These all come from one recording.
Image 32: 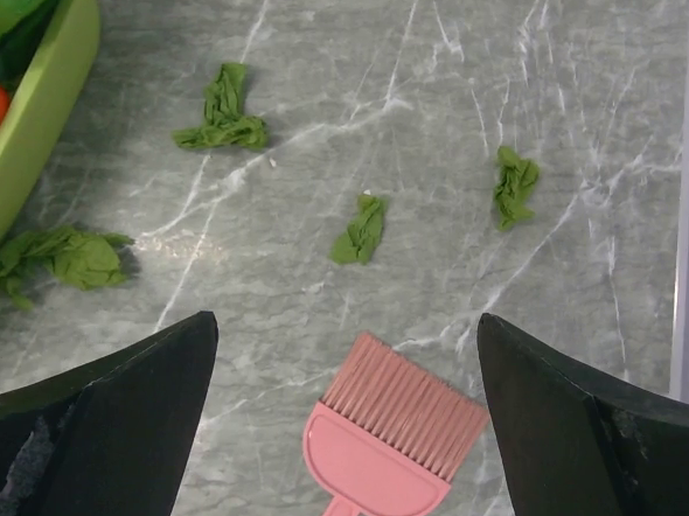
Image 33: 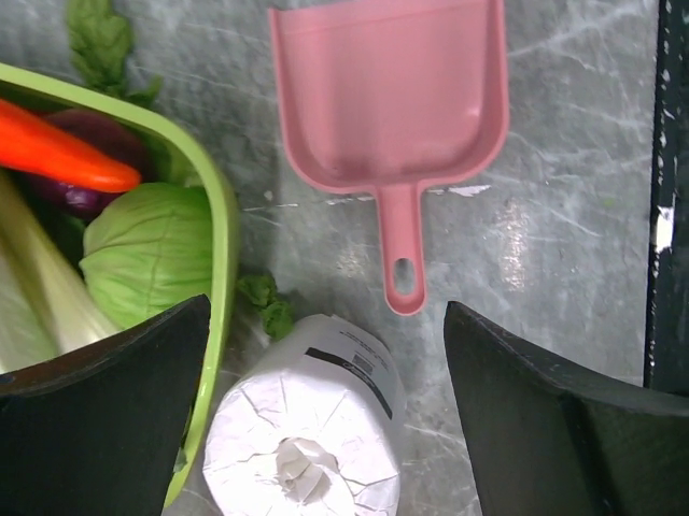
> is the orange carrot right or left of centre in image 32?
left
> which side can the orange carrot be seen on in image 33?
left
